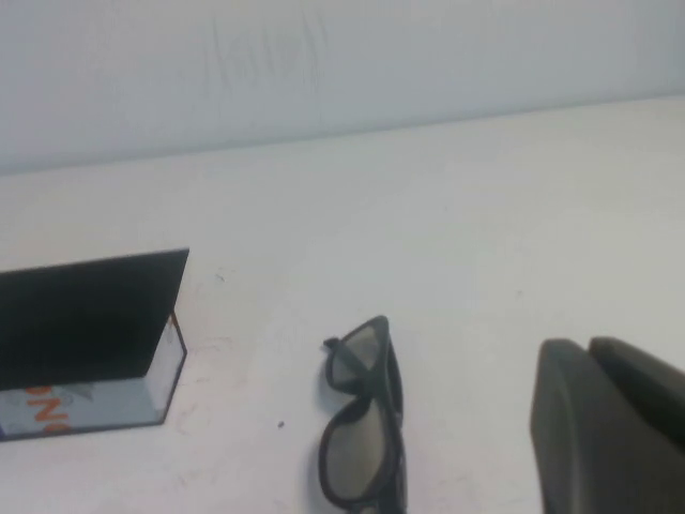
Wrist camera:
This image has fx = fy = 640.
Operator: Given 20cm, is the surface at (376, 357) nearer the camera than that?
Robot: no
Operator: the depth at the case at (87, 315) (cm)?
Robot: 40.2cm
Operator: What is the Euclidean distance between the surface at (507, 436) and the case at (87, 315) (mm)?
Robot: 258mm
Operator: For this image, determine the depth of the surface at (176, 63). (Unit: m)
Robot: 0.700m
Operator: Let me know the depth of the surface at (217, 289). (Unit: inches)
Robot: 19.1in
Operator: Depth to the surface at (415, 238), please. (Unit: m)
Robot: 0.519m
